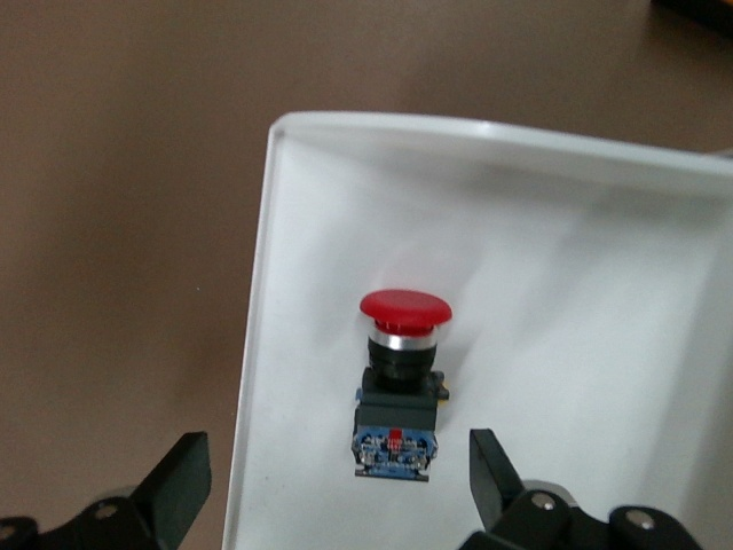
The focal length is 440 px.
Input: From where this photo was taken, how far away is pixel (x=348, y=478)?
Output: about 25.0 centimeters
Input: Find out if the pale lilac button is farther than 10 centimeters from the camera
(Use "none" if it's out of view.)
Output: none
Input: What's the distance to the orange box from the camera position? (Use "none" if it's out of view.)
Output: none
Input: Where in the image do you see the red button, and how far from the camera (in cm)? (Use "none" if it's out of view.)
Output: (x=401, y=384), 21.7 centimeters
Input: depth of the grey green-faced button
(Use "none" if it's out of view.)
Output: none
